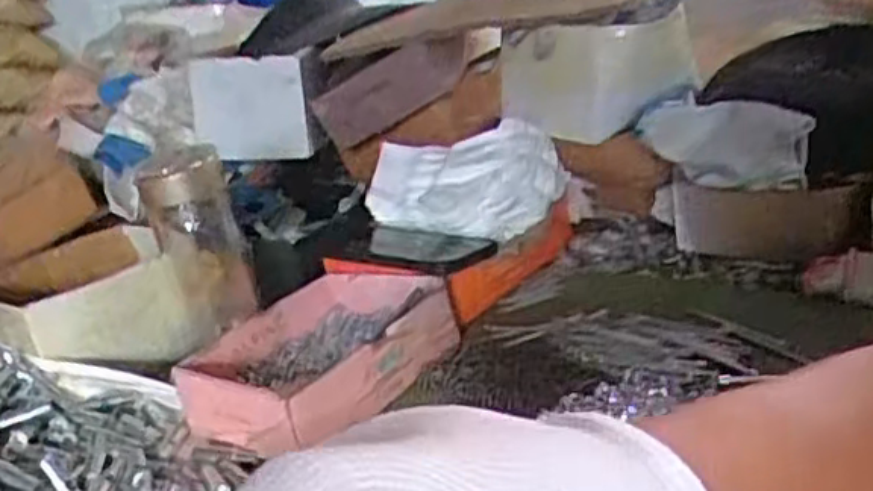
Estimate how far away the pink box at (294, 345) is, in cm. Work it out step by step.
Edges: (189, 425), (449, 294)
True size ≈ 21.8 cm
Apparent size = √((449 − 189)² + (425 − 294)²) = 291 px
Focal length ≈ 920 px
Depth = focal length × true size ÷ apparent size = 920 × 21.8 ÷ 291 = 68.9 cm
